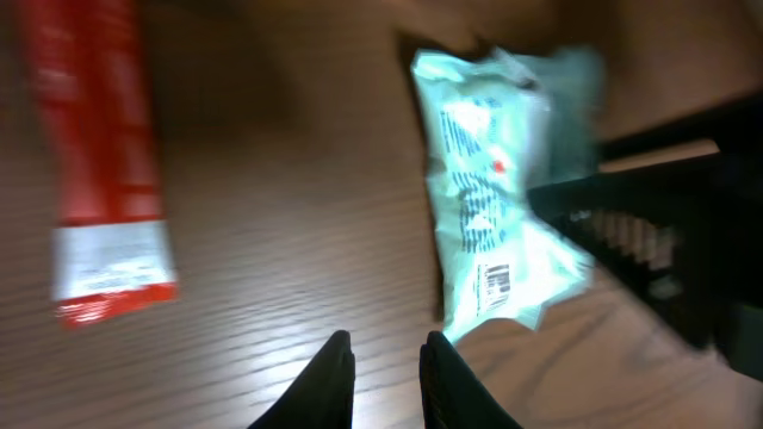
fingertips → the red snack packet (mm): 100
